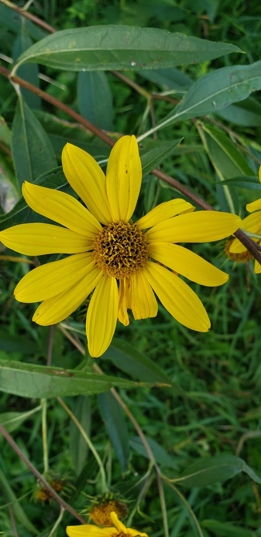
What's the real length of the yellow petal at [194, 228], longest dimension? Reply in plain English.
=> close to 2.9 cm
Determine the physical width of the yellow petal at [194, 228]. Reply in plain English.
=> Looks like 0.9 cm.
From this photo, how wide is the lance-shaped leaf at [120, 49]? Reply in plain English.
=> Probably around 1.5 cm.
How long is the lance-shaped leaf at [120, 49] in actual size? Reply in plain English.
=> around 7.8 cm
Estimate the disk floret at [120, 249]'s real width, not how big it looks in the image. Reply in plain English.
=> 1.8 cm or so.
